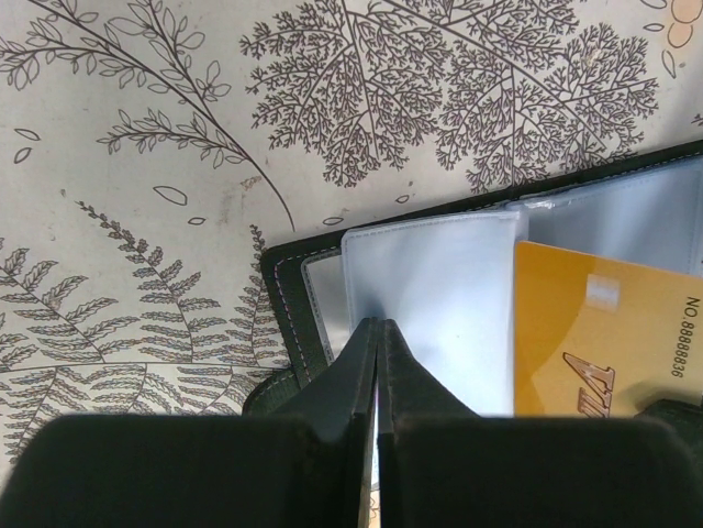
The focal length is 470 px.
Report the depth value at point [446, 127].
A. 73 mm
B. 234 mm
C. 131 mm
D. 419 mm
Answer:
C
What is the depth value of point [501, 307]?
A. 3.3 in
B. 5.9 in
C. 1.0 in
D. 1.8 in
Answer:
B
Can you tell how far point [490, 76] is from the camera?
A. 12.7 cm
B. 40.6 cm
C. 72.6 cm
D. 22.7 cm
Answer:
A
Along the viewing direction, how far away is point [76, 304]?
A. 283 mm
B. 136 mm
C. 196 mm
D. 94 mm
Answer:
B
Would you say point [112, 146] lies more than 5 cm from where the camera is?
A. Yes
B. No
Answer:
A
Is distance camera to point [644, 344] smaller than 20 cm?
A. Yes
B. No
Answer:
A
